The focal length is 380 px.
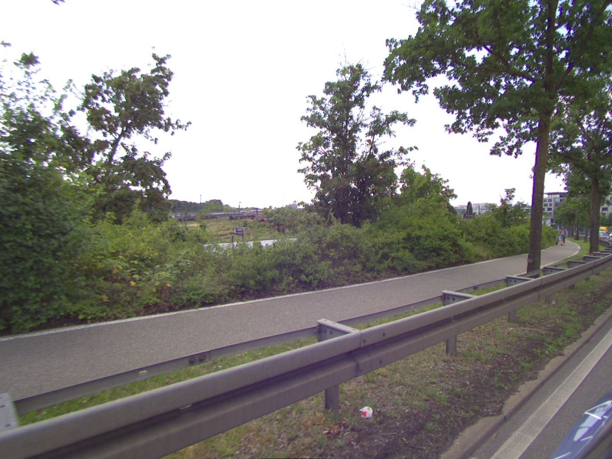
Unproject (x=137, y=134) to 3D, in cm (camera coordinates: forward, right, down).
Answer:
(1181, -532, -290)

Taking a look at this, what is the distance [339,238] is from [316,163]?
471 cm

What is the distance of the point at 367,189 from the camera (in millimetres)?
13418

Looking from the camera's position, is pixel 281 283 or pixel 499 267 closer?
pixel 281 283

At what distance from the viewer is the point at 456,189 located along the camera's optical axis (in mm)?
17224

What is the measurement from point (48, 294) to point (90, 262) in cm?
142

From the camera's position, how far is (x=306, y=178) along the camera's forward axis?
1175cm

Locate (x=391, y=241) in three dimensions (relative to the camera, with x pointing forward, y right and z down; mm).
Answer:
(10357, 2319, 306)

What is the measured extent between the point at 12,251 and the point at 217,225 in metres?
4.07

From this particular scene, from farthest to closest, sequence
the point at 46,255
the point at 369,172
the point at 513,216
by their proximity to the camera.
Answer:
the point at 513,216 > the point at 369,172 > the point at 46,255

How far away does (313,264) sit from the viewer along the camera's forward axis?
8249mm

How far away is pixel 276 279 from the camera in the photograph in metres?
7.51

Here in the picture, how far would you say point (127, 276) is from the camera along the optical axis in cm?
605

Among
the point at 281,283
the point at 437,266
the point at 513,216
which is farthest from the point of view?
the point at 513,216

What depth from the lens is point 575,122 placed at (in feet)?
61.2

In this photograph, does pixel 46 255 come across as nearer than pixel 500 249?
Yes

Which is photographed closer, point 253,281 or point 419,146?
point 253,281

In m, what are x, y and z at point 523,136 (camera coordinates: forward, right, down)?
(17.72, 9.95, -4.11)

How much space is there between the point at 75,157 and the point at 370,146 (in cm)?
963

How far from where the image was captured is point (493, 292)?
7.83m

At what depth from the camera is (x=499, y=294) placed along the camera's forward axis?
25.4 ft

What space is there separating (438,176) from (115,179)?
13.6m

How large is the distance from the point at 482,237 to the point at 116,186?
1339 centimetres
